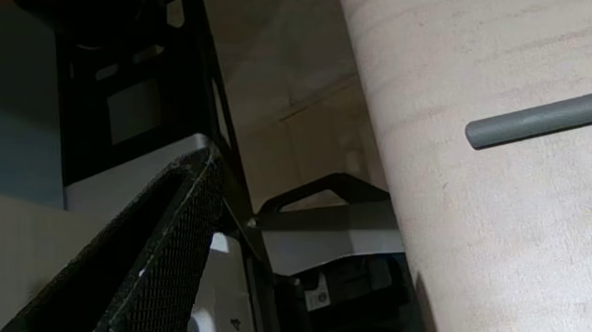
Is it the case that the point at [260, 319] is closer to the camera than the point at [301, 246]? -> Yes.
Which lies at the greater depth: the point at [6, 136] or the point at [538, 181]? -> The point at [6, 136] is further.
ok so the point at [473, 164] and the point at [240, 293], which one is further away from the camera in this shot -> Probably the point at [240, 293].
In this picture, how far from the camera is the point at [336, 277]? -> 88.6 cm.
